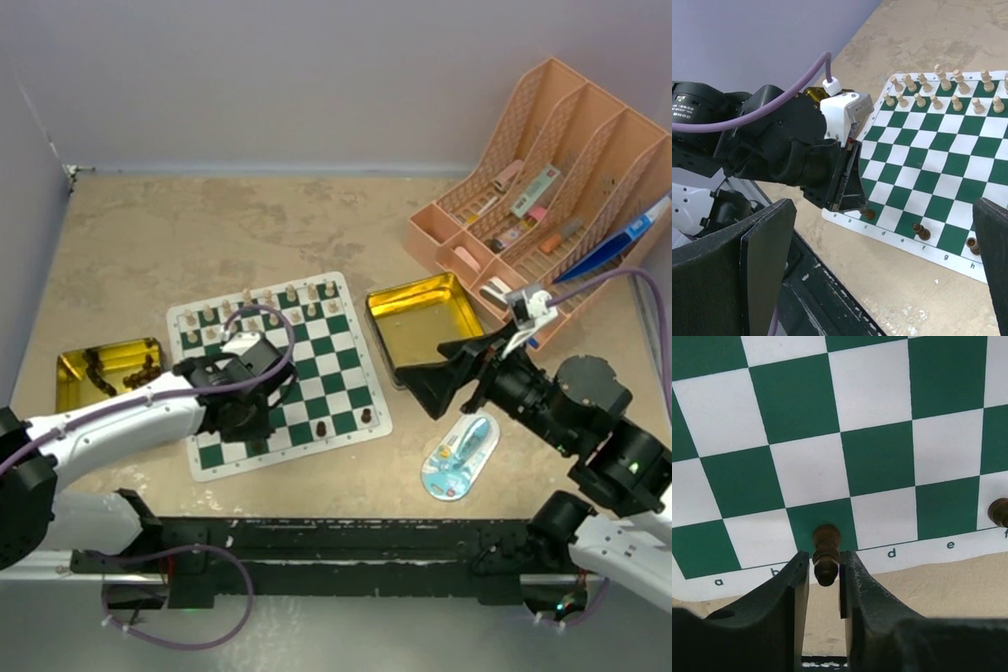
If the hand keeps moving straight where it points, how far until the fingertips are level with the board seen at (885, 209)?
18.2 centimetres
